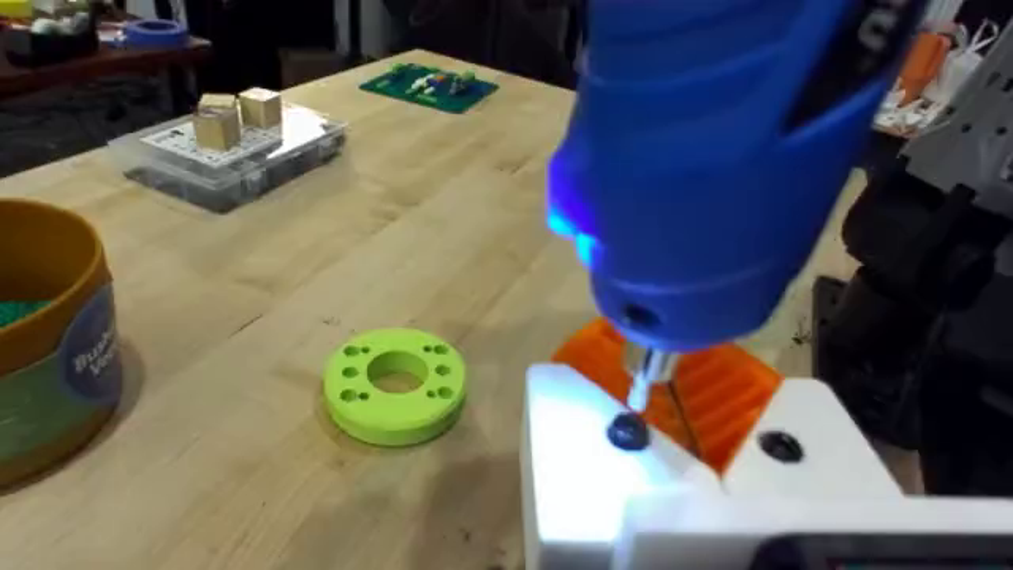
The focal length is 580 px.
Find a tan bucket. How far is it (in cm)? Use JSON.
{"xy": [46, 342], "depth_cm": 25.8}
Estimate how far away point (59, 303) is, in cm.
25.8
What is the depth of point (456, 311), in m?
0.45
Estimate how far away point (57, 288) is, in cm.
34.2
